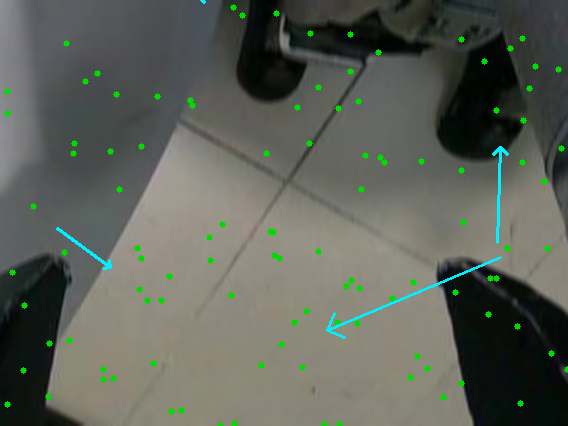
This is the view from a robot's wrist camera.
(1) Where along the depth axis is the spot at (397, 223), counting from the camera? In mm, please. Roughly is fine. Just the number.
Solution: 727
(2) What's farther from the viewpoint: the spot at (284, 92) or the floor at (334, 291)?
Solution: floor at (334, 291)
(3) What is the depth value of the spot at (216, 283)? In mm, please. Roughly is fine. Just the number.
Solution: 705
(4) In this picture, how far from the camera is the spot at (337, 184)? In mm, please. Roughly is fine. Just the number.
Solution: 700
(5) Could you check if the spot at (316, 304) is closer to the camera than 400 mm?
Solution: No
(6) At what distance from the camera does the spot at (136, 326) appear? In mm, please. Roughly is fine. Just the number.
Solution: 705
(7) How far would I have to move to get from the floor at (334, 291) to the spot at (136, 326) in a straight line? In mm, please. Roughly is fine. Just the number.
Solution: 231
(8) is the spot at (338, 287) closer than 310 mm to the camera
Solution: No
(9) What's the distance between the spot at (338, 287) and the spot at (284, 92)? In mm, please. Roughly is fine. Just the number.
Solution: 253
